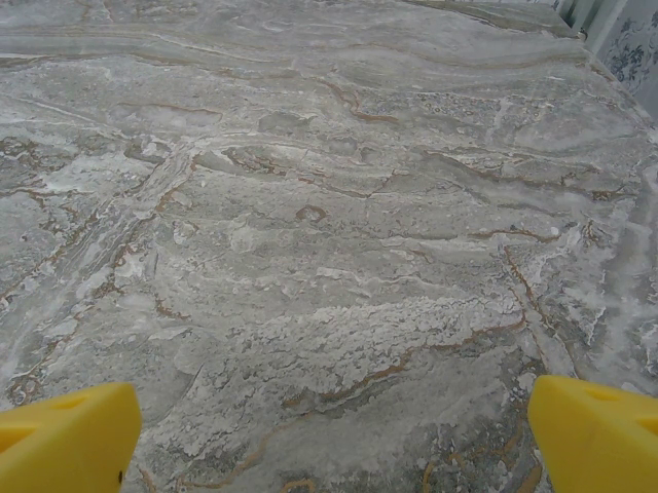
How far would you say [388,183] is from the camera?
0.22 m

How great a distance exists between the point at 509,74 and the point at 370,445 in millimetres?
280

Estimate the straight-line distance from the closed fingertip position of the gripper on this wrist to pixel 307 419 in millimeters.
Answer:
58

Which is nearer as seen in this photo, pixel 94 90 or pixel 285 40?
pixel 94 90

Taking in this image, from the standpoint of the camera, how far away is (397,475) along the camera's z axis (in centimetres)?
13.4

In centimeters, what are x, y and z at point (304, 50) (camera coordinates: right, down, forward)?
(-2.0, -15.0, 30.5)

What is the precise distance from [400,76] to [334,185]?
0.12 m

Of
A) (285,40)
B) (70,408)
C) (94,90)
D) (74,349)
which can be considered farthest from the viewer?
(285,40)

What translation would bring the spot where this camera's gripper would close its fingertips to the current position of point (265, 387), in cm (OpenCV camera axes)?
(-2.5, 1.8, 5.7)

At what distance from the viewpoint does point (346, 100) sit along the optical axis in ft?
0.88

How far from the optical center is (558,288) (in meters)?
0.18

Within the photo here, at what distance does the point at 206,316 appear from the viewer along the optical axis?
16.7 centimetres

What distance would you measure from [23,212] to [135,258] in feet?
0.23

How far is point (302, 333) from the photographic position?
0.540 ft

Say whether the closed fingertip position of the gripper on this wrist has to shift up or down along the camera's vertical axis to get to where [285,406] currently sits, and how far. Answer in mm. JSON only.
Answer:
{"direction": "down", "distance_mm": 23}

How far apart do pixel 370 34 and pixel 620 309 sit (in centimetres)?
26.9

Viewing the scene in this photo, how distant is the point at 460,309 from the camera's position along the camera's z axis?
174 millimetres

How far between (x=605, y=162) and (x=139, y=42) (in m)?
0.34

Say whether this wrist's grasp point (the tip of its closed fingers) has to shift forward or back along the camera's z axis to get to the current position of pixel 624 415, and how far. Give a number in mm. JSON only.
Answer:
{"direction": "back", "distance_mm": 23}

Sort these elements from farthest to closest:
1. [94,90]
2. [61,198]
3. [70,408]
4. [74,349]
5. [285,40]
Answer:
[285,40] > [94,90] > [61,198] > [74,349] > [70,408]

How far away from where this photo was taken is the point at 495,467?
0.14 metres

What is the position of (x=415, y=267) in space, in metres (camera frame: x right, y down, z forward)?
(0.040, 0.010, 0.187)

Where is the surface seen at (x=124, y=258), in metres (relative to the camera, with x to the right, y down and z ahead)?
(-0.094, 0.005, 0.184)

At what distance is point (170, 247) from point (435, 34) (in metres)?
0.28

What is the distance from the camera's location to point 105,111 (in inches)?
9.82

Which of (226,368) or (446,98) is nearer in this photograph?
(226,368)

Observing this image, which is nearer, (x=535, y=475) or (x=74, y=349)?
(x=535, y=475)
